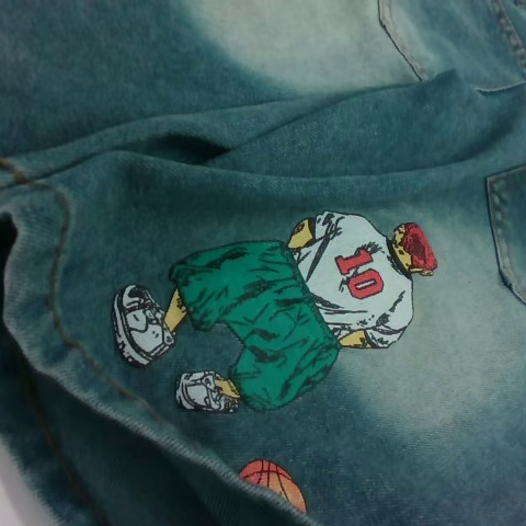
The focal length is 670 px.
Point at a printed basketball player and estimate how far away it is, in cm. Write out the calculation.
Pixel: (305, 301)
Opposite edges: (246, 242), (317, 383)
Apparent span = √((317 - 246)² + (383 - 242)²) = 158 px
Physical span ≈ 5.7 cm
Distance = focal length · physical span / apparent span = 670 · 5.7 / 158 = 24.2 cm
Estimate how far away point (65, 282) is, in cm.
19.1
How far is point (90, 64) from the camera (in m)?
0.238
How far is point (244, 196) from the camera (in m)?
0.242
